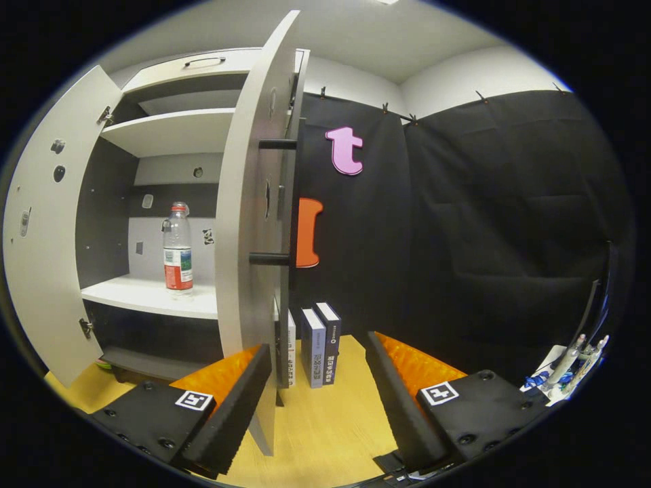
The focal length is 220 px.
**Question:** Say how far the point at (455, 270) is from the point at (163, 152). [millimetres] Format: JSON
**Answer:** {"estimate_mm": 1274}

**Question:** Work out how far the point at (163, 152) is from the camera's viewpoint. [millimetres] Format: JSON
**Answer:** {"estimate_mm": 502}

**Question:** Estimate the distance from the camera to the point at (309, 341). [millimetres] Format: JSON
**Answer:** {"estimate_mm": 532}

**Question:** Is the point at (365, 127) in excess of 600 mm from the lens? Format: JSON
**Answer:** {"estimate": true}

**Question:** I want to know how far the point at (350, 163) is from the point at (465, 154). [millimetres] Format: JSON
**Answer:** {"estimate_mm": 582}

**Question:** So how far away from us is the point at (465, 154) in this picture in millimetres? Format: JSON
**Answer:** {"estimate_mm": 802}

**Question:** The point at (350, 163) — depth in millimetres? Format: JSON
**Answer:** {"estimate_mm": 944}

